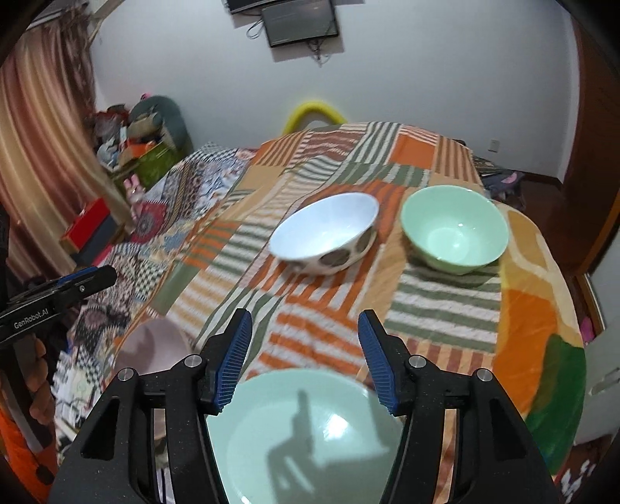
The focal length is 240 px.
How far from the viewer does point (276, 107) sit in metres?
1.296

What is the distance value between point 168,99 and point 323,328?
1.791 metres

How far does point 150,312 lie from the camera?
34.8cm

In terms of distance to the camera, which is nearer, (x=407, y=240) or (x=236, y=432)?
(x=236, y=432)

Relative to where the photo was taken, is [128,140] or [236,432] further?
[128,140]

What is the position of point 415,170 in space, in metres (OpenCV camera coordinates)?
(0.250, -0.195, 0.466)

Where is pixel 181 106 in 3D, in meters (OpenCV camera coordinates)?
(-0.867, -1.083, 1.294)

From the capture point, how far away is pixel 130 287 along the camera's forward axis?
616 mm

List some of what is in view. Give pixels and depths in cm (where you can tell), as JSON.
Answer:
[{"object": "curtain", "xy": [35, 163]}, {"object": "upright mint green bowl", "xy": [453, 229], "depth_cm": 29.0}, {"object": "screen", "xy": [298, 23]}, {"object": "white bowl", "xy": [325, 232], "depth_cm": 34.6}, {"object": "striped patchwork bedspread", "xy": [442, 310], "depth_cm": 22.1}]

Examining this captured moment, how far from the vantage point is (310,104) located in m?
1.241

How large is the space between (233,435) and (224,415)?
0.076 ft

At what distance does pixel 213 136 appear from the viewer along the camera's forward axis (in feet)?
4.854

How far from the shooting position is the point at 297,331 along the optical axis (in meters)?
0.241

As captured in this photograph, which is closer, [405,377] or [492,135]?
[405,377]

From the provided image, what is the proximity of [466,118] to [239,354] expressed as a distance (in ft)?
5.738

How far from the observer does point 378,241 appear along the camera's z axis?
300 mm

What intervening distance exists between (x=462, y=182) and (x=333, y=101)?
113.0 cm

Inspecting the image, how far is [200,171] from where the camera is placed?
867mm
